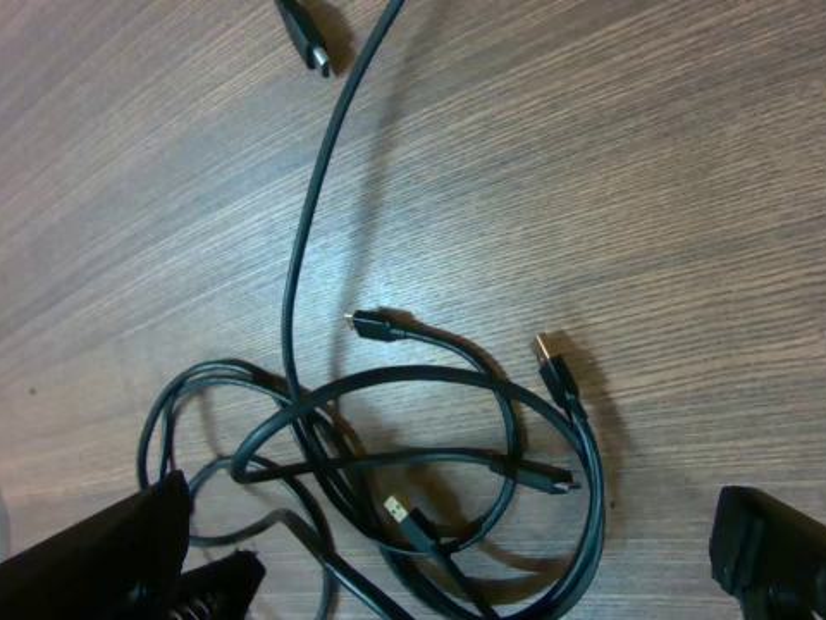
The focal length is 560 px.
Input: how far is the connector @ 370,324 away from the gripper tips
Report lengths in metres.
Output: 0.189
